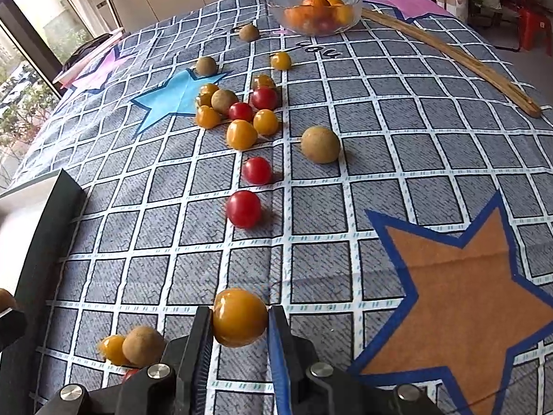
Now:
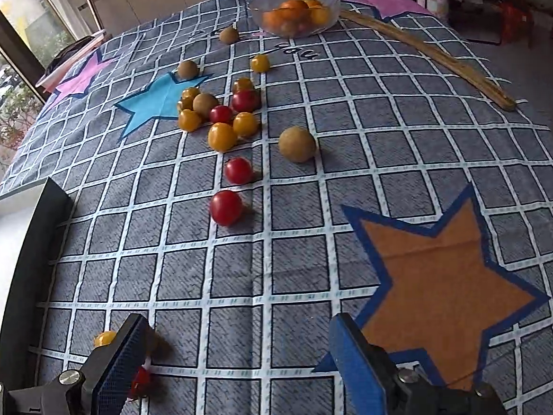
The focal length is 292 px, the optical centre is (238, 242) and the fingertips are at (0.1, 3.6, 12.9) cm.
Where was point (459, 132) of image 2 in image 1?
[486, 137]
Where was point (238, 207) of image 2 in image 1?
[257, 208]
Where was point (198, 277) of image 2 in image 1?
[212, 282]
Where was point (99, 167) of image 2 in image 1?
[113, 163]
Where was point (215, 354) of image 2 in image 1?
[227, 364]
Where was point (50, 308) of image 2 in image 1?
[57, 307]
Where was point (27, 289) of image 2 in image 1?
[36, 286]
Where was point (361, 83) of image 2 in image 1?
[386, 84]
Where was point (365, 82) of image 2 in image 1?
[390, 83]
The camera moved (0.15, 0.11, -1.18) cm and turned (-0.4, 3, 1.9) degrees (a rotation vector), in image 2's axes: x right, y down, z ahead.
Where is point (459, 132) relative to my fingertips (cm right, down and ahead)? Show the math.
Same point in image 1: (486, 137)
Lens distortion: too large to triangulate
Depth ≈ 18.1 cm
Right of the camera ≈ 18.8 cm
Down from the camera ≈ -9.3 cm
From the fingertips = (right, down, depth) − fingertips = (18.8, -9.3, 18.1) − (0.1, 3.6, 12.9) = (18.7, -12.9, 5.2) cm
Between the fingers? no
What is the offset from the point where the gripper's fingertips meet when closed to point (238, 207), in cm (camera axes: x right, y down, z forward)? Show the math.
Same point in image 1: (257, 208)
Lens distortion: small
Without the rotation = (257, 208) rotated by (0.4, -3, -1.9) degrees = (241, 206)
Parallax in x = 241 − 238 = 3 px, too small to triangulate
Depth ≈ 19.1 cm
Right of the camera = (x − centre x) × depth ÷ focal length = (238 − 238) × 19.1 ÷ 292 = 0.0 cm
Down from the camera = (y − centre y) × depth ÷ focal length = (207 − 242) × 19.1 ÷ 292 = -2.3 cm
From the fingertips = (right, down, depth) − fingertips = (0.0, -2.3, 19.1) − (0.1, 3.6, 12.9) = (-0.1, -5.9, 6.2) cm
Between the fingers? no
